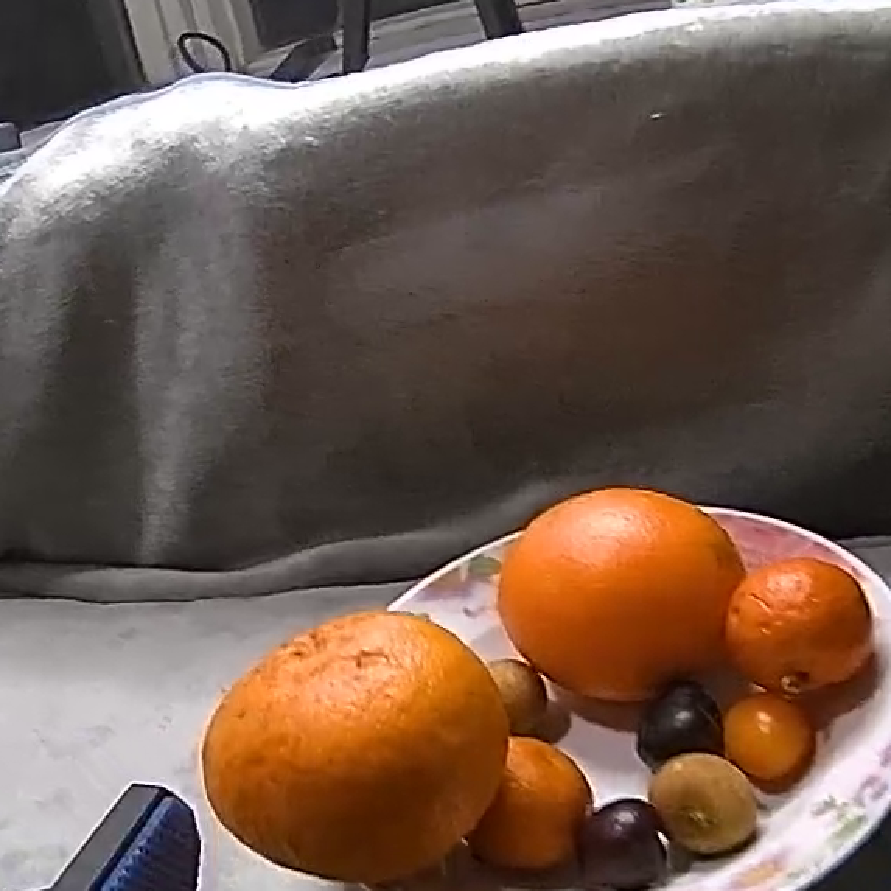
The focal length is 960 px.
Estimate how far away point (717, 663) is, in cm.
27.4
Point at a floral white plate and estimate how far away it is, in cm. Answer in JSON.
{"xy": [885, 756], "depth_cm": 22.9}
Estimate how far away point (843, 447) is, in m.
0.33
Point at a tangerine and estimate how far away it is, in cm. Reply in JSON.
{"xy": [800, 624], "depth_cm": 24.4}
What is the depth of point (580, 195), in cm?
30.1
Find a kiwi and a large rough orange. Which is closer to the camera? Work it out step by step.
Kiwi: pixel (702, 801), depth ≈ 23.4 cm
Large rough orange: pixel (356, 744), depth ≈ 19.5 cm
Compare the depths: 19.5 < 23.4
Answer: large rough orange
